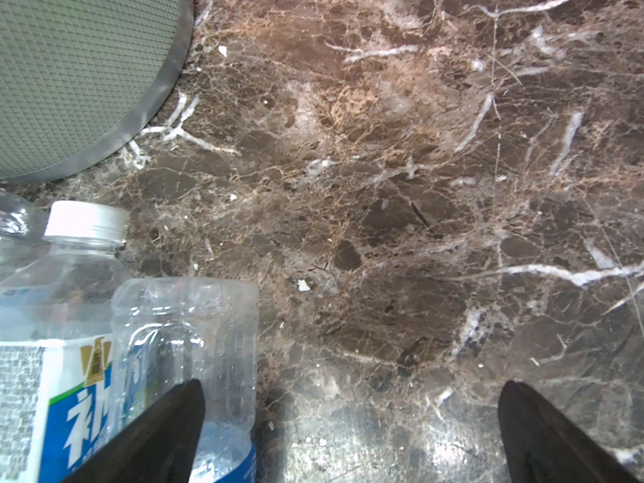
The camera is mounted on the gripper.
Prompt: Ranking the objects by how close they appear to the image's bottom edge, closest first, does the white-capped bottle at 19,427 rank above the white cap at 83,220? Answer in JSON.
Response: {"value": "yes"}

Prompt: If every pixel's y were replaced by height minus y, which side would the white-capped bottle at 19,427 land on, right or left? Answer in JSON.
Response: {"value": "left"}

